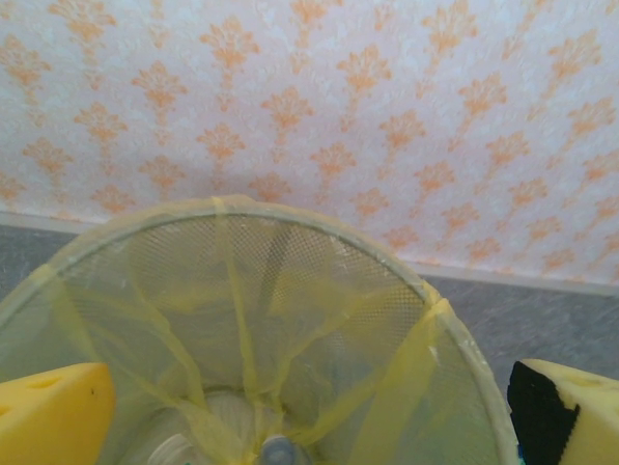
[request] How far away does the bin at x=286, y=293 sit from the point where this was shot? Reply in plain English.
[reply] Its depth is about 0.325 meters.
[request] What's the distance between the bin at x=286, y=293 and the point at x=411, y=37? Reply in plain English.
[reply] Roughly 0.287 meters in a straight line.
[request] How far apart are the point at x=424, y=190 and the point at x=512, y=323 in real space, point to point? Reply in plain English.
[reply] Estimated: 0.254 meters.
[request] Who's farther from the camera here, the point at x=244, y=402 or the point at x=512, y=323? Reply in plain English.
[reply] the point at x=512, y=323
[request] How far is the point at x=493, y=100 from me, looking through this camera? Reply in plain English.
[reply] Around 0.469 meters.
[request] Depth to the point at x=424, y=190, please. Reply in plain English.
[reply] Approximately 0.571 meters.
